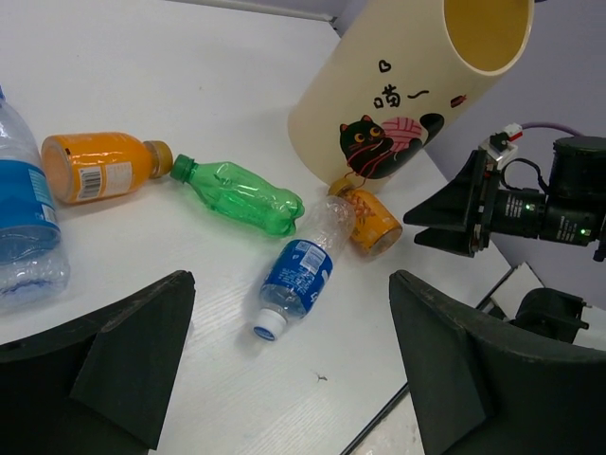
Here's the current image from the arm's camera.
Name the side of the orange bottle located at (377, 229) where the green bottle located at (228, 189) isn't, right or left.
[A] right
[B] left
A

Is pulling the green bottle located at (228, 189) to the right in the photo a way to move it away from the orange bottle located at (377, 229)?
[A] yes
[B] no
B

